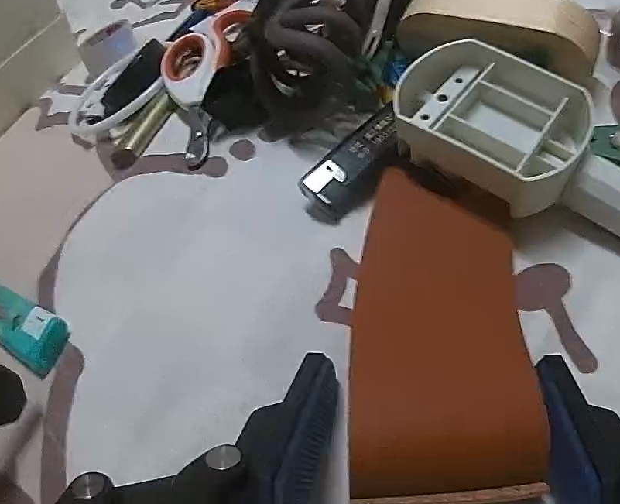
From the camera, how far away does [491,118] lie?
0.14 metres

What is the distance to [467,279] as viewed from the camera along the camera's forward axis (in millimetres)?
121

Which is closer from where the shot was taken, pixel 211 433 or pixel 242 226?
pixel 211 433

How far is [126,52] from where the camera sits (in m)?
0.30

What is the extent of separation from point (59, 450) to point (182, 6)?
348mm

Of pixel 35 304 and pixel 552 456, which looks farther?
pixel 35 304

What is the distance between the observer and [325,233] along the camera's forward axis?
0.518 ft

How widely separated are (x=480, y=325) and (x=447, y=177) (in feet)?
0.18

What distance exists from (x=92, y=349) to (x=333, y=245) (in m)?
0.09

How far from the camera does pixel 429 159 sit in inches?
5.65

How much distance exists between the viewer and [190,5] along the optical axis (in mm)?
350

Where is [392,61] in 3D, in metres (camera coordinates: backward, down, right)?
(-0.185, -0.079, 0.031)

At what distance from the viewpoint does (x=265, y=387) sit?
0.421ft

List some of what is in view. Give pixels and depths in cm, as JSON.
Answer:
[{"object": "brown leather strap", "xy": [443, 331], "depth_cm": 10.9}]

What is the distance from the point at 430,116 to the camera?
13.9 centimetres

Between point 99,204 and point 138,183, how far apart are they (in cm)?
2.0

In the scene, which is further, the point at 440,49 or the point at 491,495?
the point at 440,49

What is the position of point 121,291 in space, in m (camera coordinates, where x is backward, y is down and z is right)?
(-0.165, 0.014, -0.069)
